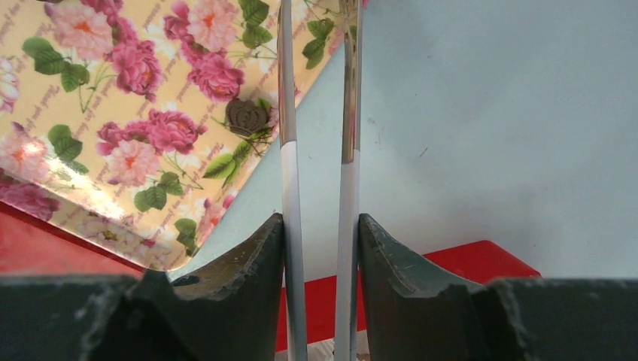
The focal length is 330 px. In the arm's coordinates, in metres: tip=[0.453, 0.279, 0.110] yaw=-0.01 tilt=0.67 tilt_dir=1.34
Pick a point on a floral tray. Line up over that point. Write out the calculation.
Floral tray: pixel (140, 114)
Where the gripper would land: (299, 174)
Error right in the image ≈ -0.103 m
Error up in the image ≈ 0.047 m
Image right, in the arm's axes = (cos(yaw), sin(yaw)) = (cos(-0.01), sin(-0.01)) = (1.000, -0.010)
Image up, in the arm's axes = (-sin(yaw), cos(yaw)) = (0.010, 1.000)
Move = error right * image right + error up * image up = -0.103 * (1.000, -0.010) + 0.047 * (0.010, 1.000) = (-0.103, 0.048) m
New position = tip + move = (0.453, 0.279) + (-0.103, 0.048) = (0.350, 0.327) m
Length of the move = sqrt((-0.103)^2 + 0.048^2) = 0.114 m
Lined up already (within 0.02 m)? 0.114 >= 0.02, so no
